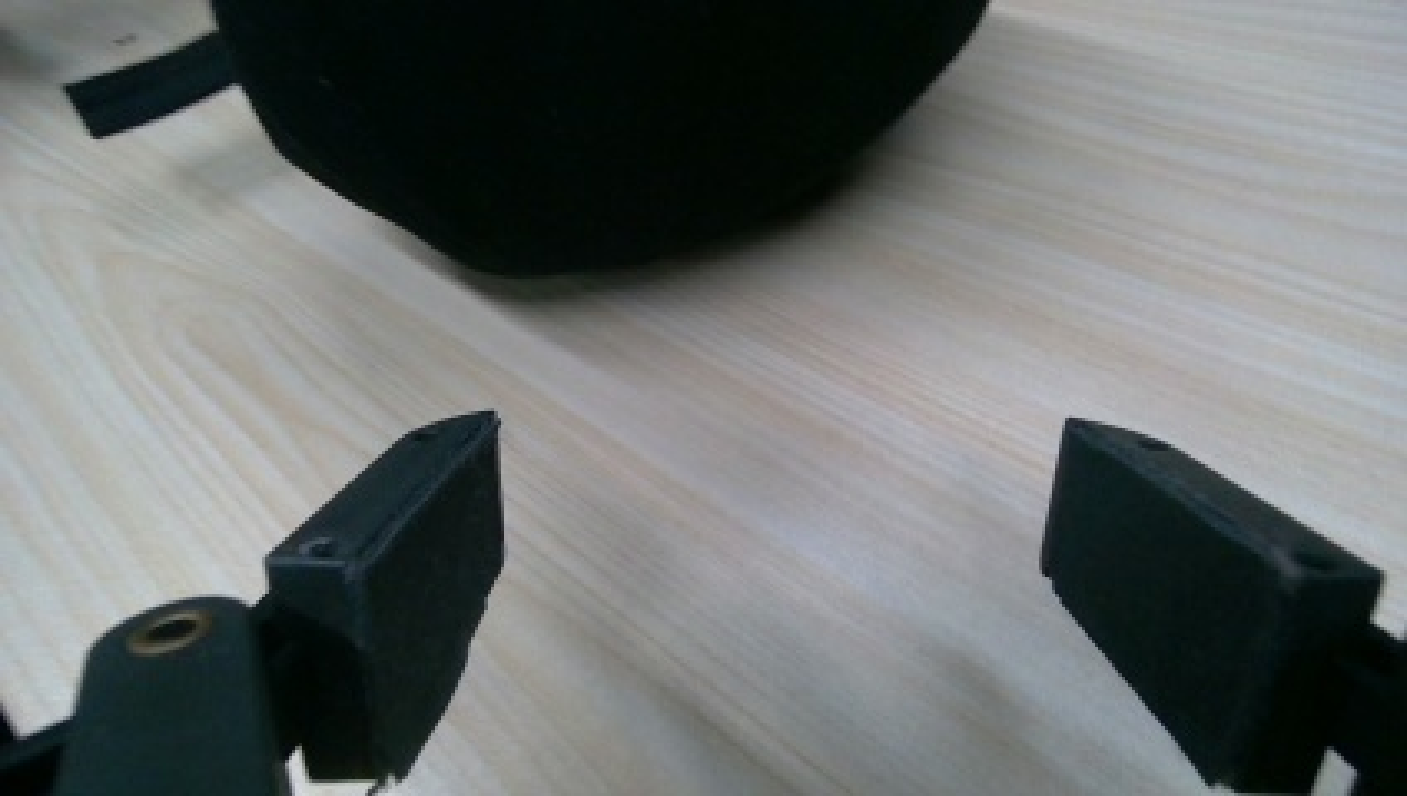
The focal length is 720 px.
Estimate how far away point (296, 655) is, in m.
0.063
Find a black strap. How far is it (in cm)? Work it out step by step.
Pixel: (124, 97)
Opposite edges: (144, 65), (162, 114)
Size in pixels = √((162 − 144)² + (114 − 65)²) = 52 px
True size ≈ 1.4 cm
Distance = focal length × true size / size in pixels = 720 × 1.4 / 52 = 19.4 cm
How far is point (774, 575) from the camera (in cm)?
12.8
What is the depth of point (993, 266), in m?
0.169
